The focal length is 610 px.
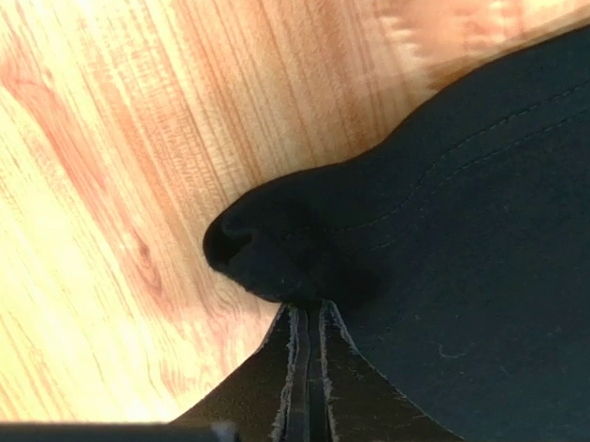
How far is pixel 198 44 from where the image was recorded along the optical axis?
122 mm

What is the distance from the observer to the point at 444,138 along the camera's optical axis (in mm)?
138

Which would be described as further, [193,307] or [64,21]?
[193,307]

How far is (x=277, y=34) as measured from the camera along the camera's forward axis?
12.3 centimetres

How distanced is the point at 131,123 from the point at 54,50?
0.065 feet

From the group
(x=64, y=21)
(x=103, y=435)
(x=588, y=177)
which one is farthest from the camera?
(x=588, y=177)

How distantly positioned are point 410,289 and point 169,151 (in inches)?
2.70

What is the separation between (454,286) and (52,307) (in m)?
0.10

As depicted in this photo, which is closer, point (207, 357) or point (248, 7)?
point (248, 7)

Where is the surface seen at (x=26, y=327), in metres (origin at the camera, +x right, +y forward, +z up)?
(-0.064, 0.146, -0.026)

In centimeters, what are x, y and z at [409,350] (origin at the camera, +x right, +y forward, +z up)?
(3.1, 16.4, -3.6)

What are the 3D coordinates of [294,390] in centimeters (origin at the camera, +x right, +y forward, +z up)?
(0.0, 9.0, -2.5)

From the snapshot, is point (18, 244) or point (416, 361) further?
point (416, 361)

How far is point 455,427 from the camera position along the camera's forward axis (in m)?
0.18

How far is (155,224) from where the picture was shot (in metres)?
0.14

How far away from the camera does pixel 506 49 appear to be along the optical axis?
0.13 m

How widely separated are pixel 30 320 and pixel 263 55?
83 mm

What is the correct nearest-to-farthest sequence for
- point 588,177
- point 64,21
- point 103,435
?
1. point 103,435
2. point 64,21
3. point 588,177

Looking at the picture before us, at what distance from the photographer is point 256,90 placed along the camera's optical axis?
12.8 centimetres

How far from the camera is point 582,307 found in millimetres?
166

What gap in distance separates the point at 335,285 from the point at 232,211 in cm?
3.3

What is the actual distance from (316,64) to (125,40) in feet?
0.12

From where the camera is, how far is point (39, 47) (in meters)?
0.12
